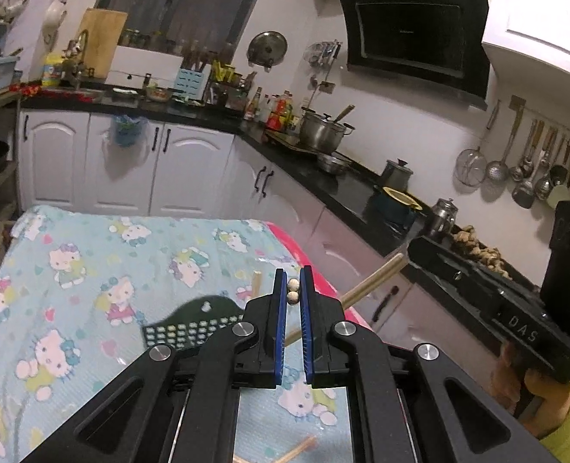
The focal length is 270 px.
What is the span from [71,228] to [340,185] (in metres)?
0.898

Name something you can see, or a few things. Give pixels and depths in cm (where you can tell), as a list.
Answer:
- wall [515,147]
- Hello Kitty cloth [87,277]: 41.3 cm
- dark green utensil basket [190,320]: 31.4 cm
- wooden stick [371,281]: 16.8 cm
- black counter [345,187]

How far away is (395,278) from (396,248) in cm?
8.1

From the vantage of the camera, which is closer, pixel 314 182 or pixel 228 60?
pixel 314 182

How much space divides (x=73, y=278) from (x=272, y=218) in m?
0.826

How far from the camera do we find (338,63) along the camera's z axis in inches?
59.90

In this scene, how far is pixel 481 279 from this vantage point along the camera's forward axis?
124mm

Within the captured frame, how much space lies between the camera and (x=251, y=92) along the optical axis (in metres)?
1.765

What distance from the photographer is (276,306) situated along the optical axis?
0.095 metres

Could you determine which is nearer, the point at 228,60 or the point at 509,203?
the point at 509,203

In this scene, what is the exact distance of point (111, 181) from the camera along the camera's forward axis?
1194 millimetres

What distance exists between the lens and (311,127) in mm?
1240

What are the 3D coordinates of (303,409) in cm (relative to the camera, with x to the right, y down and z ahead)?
(3.0, 29.4, 36.6)

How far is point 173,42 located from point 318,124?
1247 millimetres

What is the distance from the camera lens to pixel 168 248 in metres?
0.594

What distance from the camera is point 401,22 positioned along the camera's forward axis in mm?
878

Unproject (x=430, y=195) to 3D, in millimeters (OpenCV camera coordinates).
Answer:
(670, -159, 1084)

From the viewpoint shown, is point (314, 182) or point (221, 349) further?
point (314, 182)
